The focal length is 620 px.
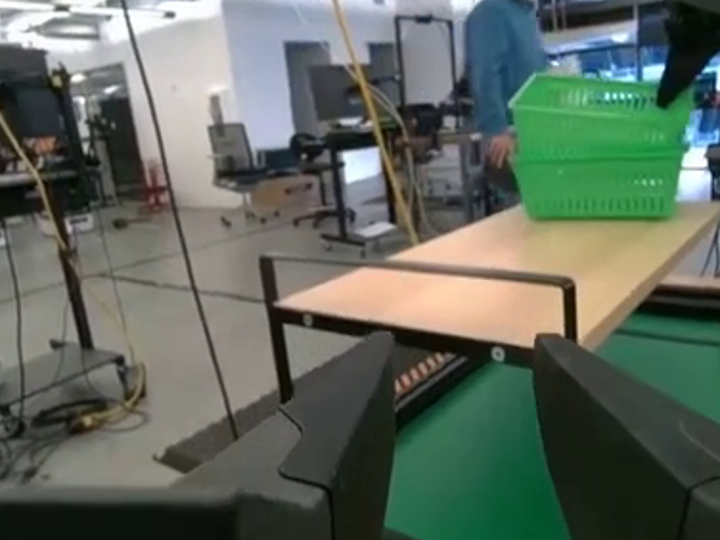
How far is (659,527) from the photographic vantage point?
0.062 meters

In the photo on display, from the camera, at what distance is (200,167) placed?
5681mm

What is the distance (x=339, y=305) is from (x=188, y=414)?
2.455m

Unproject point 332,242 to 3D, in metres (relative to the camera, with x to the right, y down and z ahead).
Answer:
(-0.201, -0.212, 4.704)

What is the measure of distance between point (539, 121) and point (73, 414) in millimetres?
2750

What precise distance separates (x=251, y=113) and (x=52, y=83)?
292.9cm

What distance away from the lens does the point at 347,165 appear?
501.0 centimetres

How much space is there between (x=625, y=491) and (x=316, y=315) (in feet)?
1.002

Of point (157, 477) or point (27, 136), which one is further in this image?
point (27, 136)

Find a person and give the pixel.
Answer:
(504, 35)

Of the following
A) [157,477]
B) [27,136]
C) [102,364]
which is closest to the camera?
[157,477]

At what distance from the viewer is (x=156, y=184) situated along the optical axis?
5312 millimetres

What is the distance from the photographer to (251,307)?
3.938 m

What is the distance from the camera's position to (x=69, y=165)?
2.704m

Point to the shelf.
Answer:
[523,284]

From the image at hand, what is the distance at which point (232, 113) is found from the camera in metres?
5.515

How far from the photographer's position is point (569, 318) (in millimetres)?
267

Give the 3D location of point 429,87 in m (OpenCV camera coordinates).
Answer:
(0.574, -1.491, 5.002)
